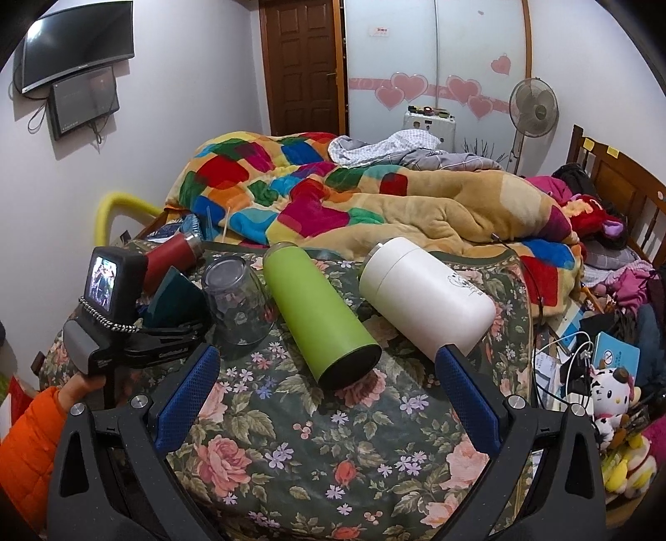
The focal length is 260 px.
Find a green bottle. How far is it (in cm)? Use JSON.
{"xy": [338, 350], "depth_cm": 19.9}
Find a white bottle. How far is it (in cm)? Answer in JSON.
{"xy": [438, 308], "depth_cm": 20.5}
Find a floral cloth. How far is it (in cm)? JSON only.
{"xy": [276, 457], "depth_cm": 18.7}
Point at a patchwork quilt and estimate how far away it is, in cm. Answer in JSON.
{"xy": [274, 190], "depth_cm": 77.4}
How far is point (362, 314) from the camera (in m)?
0.30
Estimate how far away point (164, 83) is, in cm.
106.3
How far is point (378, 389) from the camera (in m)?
0.23
